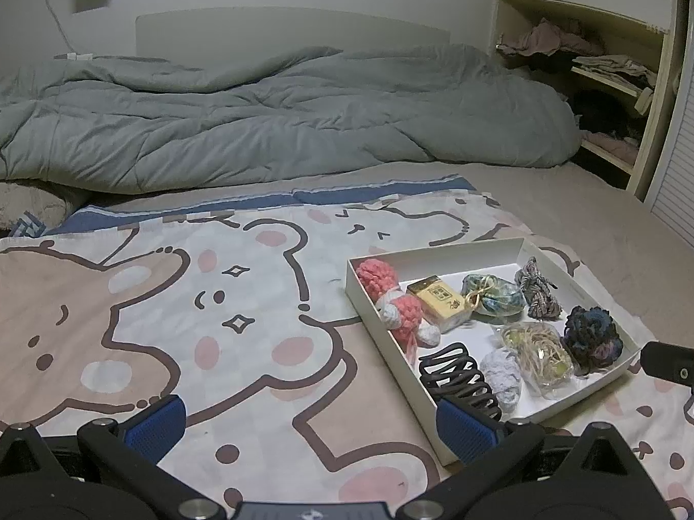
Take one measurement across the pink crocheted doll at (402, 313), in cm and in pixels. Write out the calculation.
Real size ≈ 12.6 cm
Edges: (363, 261), (427, 347)
Size in pixels = √((427 - 363)² + (347 - 261)²) = 107 px
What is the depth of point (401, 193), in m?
0.735
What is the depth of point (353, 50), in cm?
100.7
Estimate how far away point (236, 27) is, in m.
0.957
